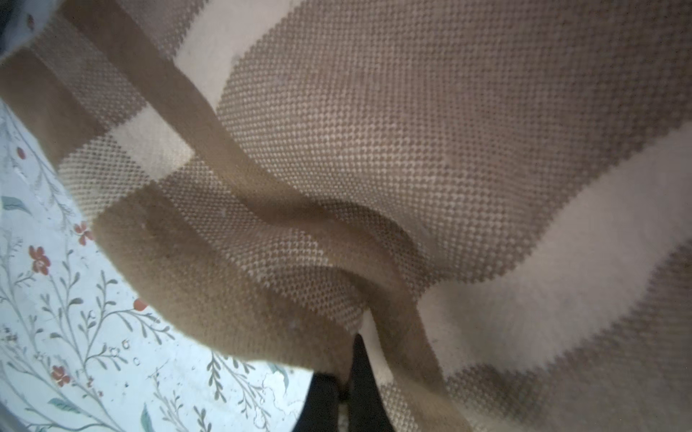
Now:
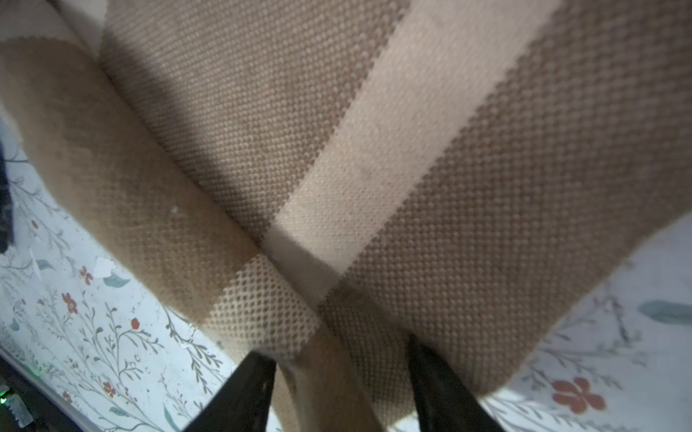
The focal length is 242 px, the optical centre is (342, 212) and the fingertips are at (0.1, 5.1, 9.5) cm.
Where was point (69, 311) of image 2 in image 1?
[33, 270]
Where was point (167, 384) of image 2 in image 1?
[161, 381]
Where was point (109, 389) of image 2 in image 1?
[59, 375]
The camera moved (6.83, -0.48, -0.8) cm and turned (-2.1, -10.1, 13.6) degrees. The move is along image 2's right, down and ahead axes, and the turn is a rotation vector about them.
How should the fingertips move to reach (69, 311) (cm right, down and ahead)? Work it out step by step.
In image 1: (33, 270)
Lens distortion: small
Corrected for the turn = (33, 270) rotated by (2.1, 10.1, -13.6) degrees = (144, 306)
Shift in x = 144 − 69 = 75 px
Pixels from centre = 144 − 342 = -198 px
Depth = (focal length × move right − pixels from centre × move ahead) / shift = (242 × 6.83 − (-198) × (-0.8)) / 75 = (1652.86 − 158.4) / 75 = 1494.46 / 75 = 19.9 cm
Right of the camera ≈ -22.6 cm
Down from the camera ≈ 7.6 cm
From the fingertips = (right, down, depth) − fingertips = (-22.6, 7.6, 19.9) − (0.1, 5.1, 9.5) = (-22.7, 2.5, 10.4) cm
Would the fingertips close on that exact spot? no
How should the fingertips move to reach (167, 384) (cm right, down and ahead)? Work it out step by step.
In image 1: (161, 381)
Lens distortion: small
Corrected for the turn = (161, 381) rotated by (2.1, 10.1, -13.6) degrees = (260, 382)
Shift in x = 260 − 167 = 93 px
Pixels from centre = 260 − 342 = -82 px
Depth = (focal length × move right − pixels from centre × move ahead) / shift = (242 × 6.83 − (-82) × (-0.8)) / 93 = (1652.86 − 65.6) / 93 = 1587.26 / 93 = 17.1 cm
Right of the camera ≈ -12.5 cm
Down from the camera ≈ 11.4 cm
From the fingertips = (right, down, depth) − fingertips = (-12.5, 11.4, 17.1) − (0.1, 5.1, 9.5) = (-12.6, 6.3, 7.6) cm
Would the fingertips close on that exact spot? no
